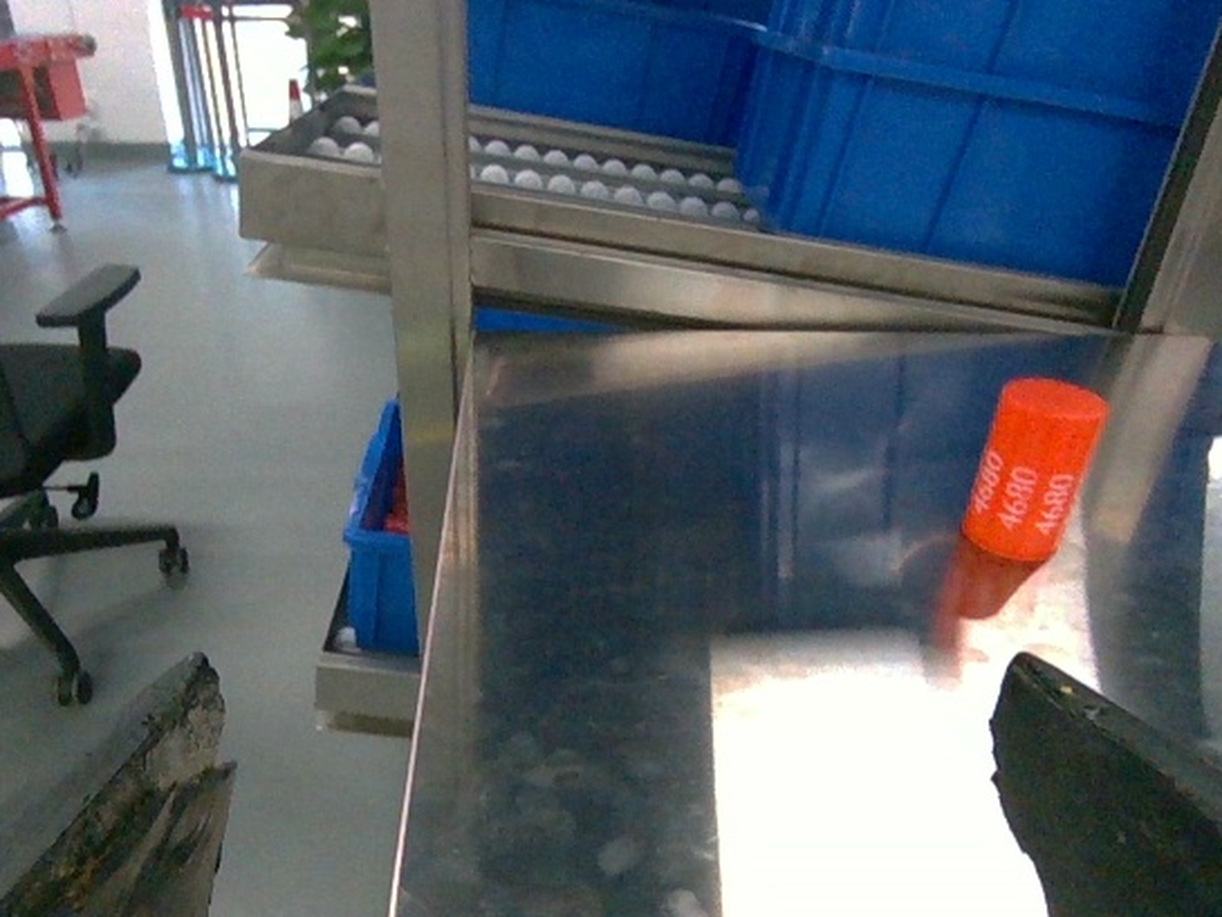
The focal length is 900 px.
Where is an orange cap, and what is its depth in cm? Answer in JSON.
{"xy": [1045, 429], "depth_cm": 42.4}
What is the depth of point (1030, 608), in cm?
42.4
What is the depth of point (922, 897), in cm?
29.1
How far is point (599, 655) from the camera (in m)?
0.39
